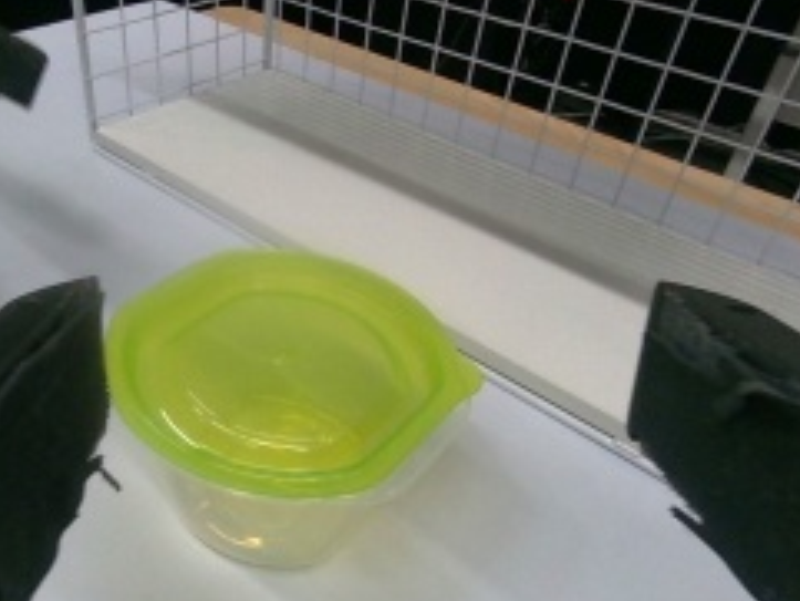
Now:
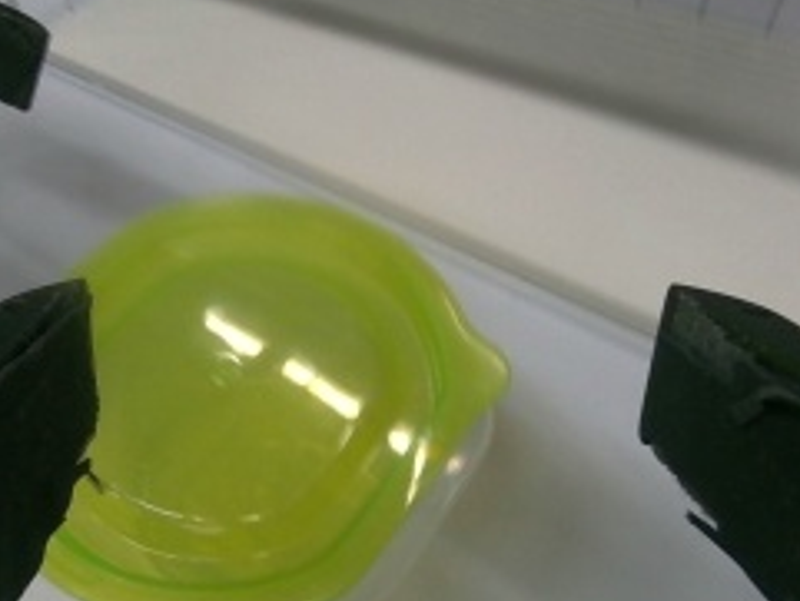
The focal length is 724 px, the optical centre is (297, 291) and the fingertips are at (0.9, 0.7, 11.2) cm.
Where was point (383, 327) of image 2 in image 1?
[388, 352]
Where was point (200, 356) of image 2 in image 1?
[244, 360]
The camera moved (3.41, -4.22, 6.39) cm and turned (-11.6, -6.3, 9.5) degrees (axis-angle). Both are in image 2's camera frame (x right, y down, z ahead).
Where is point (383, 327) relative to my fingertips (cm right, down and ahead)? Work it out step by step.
Match in image 1: (388, 352)
Lens distortion: small
Without the rotation = (388, 352) rotated by (11.6, 6.3, -9.5) degrees = (468, 182)
Parallax in y = 182 − 327 = -145 px
Pixels from centre = 182 − 291 = -109 px
Depth = (focal length × move down − pixels from centre × move ahead) / parallax = (724 × (-4.22) − (-109) × 6.39) / (-145) = (-3055.28 − (-696.51)) / (-145) = -2358.77 / (-145) = 16.3 cm
Right of the camera = (x − centre x) × depth / focal length = (383 − 297) × 16.3 / 724 = 1.9 cm
Down from the camera = (y − centre y) × depth / focal length = (327 − 291) × 16.3 / 724 = 0.8 cm
From the fingertips = (right, down, depth) − fingertips = (1.9, 0.8, 16.3) − (0.9, 0.7, 11.2) = (1.0, 0.1, 5.1) cm
Between the fingers? no
